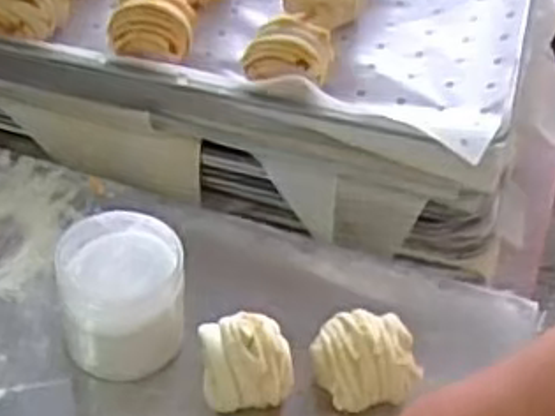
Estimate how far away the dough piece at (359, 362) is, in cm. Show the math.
Edges: (311, 367), (421, 368)
Physical size: about 7.6 cm
Size in the image = sqrt((421 - 311)^2 + (368 - 367)^2) = 110 px
Focal length: about 1040 px
Distance from the camera = focal length * physical size / size in the image = 1040 * 7.6 / 110 = 71.9 cm
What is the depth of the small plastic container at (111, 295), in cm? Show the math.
Edges: (119, 210), (119, 382)
Physical size: about 11.9 cm
Size in the image = 382 - 210 = 172 px
Distance from the camera = focal length * physical size / size in the image = 1040 * 11.9 / 172 = 72.0 cm
